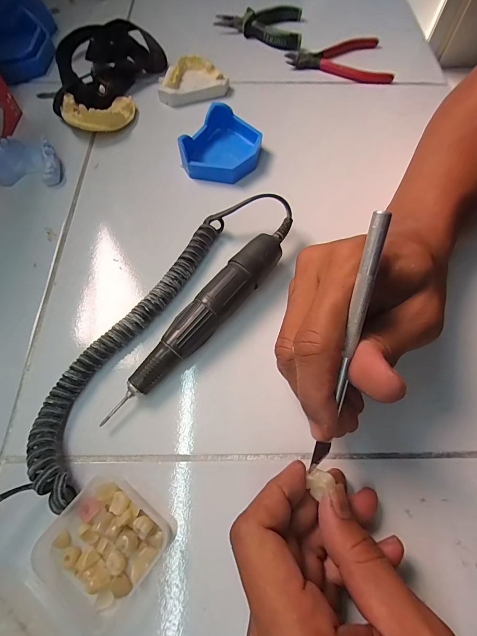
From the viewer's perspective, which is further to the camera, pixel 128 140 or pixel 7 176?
pixel 128 140

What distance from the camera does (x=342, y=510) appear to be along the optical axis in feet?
0.54

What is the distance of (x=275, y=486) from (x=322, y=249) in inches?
5.02

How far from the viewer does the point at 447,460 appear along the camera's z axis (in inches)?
7.98

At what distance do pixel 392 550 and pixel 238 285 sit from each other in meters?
0.17

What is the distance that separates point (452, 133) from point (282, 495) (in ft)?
0.93

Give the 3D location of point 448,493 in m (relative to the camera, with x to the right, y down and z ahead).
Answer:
(0.127, 0.106, 0.195)

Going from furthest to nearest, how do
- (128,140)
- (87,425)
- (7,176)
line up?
(128,140), (7,176), (87,425)

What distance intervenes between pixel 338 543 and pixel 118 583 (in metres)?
0.12

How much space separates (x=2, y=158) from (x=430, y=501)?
426 mm

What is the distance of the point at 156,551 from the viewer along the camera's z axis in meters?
0.18

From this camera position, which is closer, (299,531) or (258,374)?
(299,531)

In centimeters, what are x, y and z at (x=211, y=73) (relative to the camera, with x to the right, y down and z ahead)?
(-2.9, -26.6, 35.0)

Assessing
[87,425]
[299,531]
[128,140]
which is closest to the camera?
[299,531]

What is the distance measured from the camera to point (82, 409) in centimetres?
21.8

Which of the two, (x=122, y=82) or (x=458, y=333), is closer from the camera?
(x=458, y=333)

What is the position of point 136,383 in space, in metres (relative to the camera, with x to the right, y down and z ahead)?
(-0.065, 0.042, 0.206)

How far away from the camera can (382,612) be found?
0.13m

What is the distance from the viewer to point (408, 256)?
16.5 centimetres

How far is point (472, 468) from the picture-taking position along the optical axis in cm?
20.1

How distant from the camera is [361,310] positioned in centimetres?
14.8

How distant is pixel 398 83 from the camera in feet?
1.21

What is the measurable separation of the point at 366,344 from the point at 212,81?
1.124 ft
